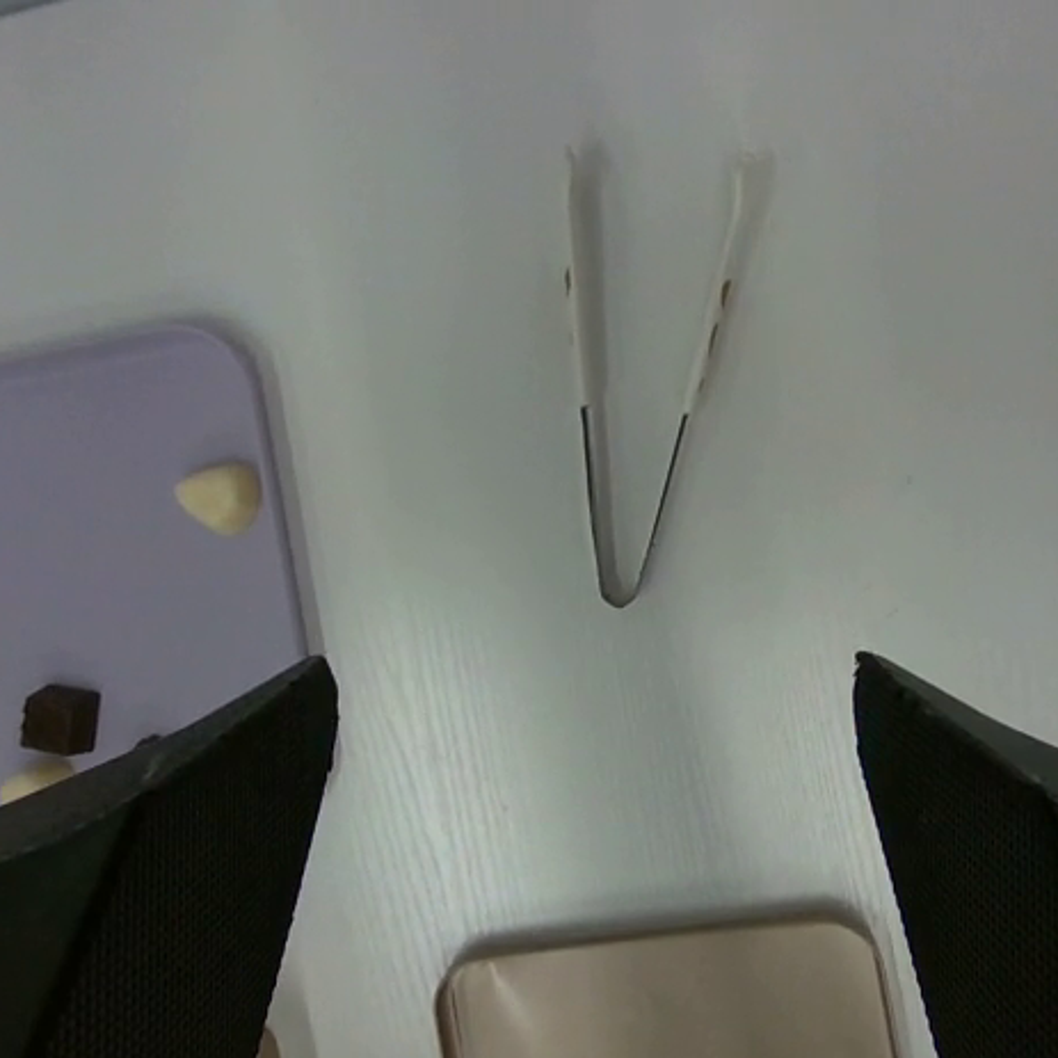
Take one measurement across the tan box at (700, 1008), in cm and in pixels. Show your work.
Actual span ~ 18.5 cm
Edge pixels: (439, 1008), (885, 1008)
Span in pixels = 885 - 439 = 446 px
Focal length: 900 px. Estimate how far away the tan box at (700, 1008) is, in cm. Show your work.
Distance from the camera = focal length * actual span / span in pixels = 900 * 18.5 / 446 = 37.3 cm
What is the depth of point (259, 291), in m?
0.375
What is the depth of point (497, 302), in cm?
36.4
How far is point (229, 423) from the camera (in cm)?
37.7
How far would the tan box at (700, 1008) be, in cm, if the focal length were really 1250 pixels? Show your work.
Distance from the camera = focal length * actual span / span in pixels = 1250 * 18.5 / 446 = 51.8 cm
